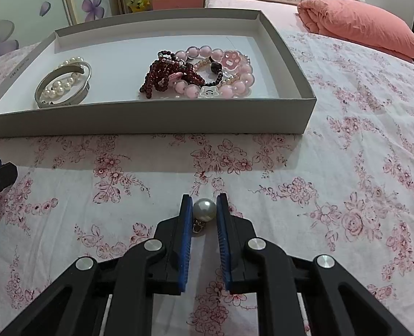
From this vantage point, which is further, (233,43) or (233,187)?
(233,43)

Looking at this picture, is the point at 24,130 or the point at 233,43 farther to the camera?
the point at 233,43

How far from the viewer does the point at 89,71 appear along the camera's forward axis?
0.660ft

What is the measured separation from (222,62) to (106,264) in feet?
0.645

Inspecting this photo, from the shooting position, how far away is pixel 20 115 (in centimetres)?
13.8

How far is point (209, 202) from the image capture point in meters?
0.123

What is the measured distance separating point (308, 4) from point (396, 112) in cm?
122.1

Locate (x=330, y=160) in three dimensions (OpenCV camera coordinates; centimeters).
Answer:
(9.2, -0.4, 14.9)

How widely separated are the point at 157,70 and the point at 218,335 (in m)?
0.199

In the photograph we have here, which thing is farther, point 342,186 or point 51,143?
point 51,143

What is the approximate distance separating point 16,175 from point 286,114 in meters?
0.219

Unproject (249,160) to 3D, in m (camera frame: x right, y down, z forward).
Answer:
(0.028, -0.005, 0.150)

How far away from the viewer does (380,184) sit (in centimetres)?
13.5

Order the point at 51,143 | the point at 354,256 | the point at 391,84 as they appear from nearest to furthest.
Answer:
the point at 354,256 → the point at 51,143 → the point at 391,84

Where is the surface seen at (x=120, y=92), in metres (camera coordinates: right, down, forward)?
(-0.082, -0.070, 0.193)

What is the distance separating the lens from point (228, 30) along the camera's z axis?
264 millimetres

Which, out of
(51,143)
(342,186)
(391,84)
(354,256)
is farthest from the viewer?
(391,84)

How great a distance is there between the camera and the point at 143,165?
148 millimetres

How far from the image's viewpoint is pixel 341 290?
0.177ft

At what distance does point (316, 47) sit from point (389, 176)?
0.214 metres

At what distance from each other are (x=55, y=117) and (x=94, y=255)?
4.23 inches

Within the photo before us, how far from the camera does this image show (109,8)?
1507mm

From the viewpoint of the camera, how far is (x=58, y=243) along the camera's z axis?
0.376 ft
